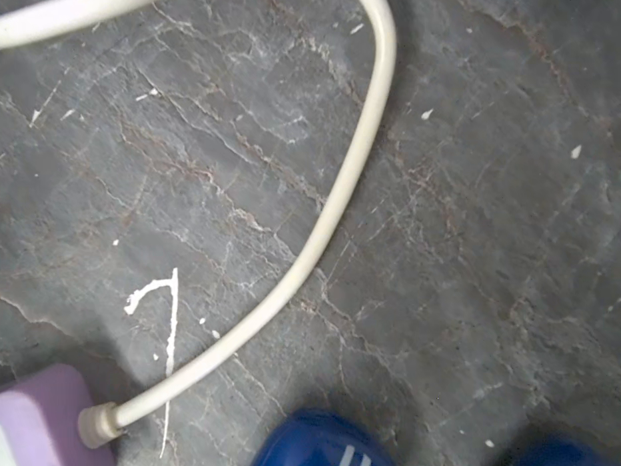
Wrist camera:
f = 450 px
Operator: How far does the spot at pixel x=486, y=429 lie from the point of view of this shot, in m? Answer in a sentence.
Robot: The range from the camera to the spot at pixel x=486, y=429 is 0.173 meters.
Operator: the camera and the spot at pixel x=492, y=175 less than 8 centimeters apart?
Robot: No.
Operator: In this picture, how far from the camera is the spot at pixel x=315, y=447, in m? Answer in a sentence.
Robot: The spot at pixel x=315, y=447 appears at a camera distance of 0.144 meters.
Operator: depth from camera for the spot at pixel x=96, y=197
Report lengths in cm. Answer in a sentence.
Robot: Looking through the camera, the spot at pixel x=96, y=197 is about 16.7 centimeters away.
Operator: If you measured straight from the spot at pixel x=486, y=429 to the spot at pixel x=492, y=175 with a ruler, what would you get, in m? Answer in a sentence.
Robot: The 3D distance between the spot at pixel x=486, y=429 and the spot at pixel x=492, y=175 comes to 0.092 meters.
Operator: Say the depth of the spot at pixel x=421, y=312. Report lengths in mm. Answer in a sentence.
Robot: In this image, the depth of the spot at pixel x=421, y=312 is roughly 172 millimeters.
